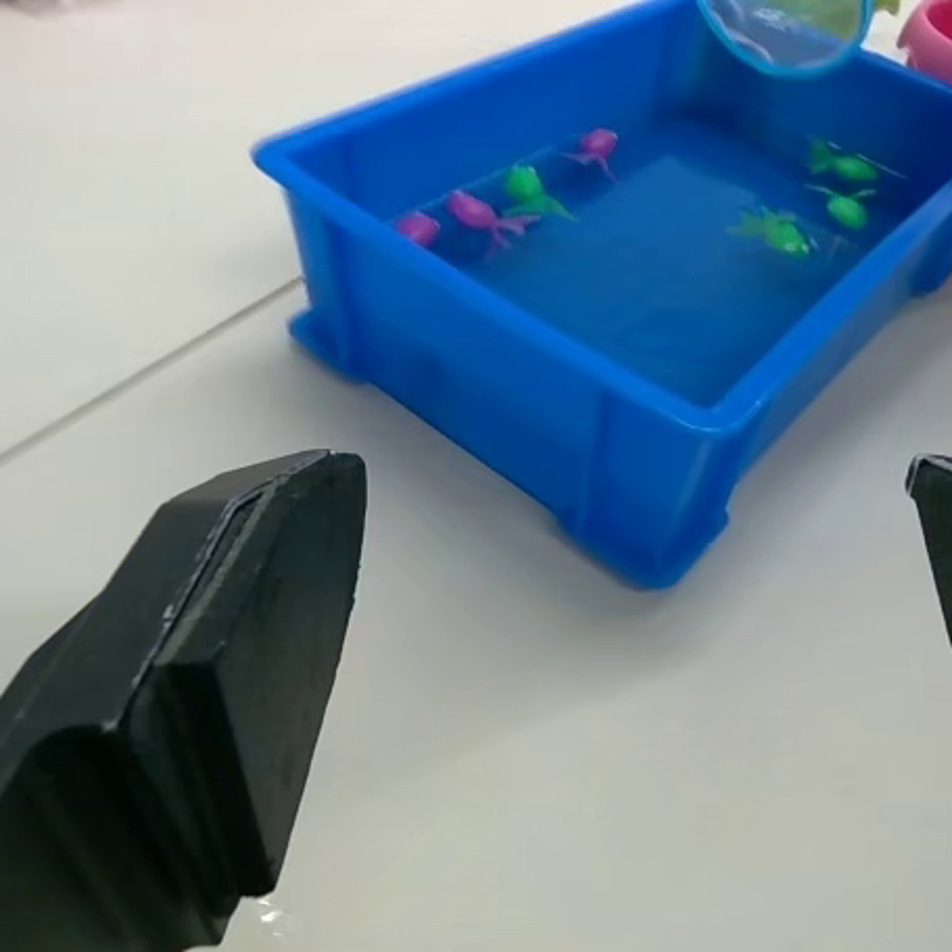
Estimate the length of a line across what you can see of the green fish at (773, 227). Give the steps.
Real span ≈ 3.8 cm
Opposite edges: (743, 214), (815, 246)
Apparent span = √((815 - 743)² + (246 - 214)²) = 79 px
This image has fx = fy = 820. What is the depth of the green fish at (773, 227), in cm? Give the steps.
Distance = focal length · real span / apparent span = 820 · 3.8 / 79 = 39.4 cm
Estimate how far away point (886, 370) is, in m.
0.350
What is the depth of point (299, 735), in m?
0.074
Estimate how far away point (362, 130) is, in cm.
28.5
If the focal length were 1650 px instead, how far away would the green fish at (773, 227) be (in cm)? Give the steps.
Distance = focal length · real span / apparent span = 1650 · 3.8 / 79 = 79.4 cm
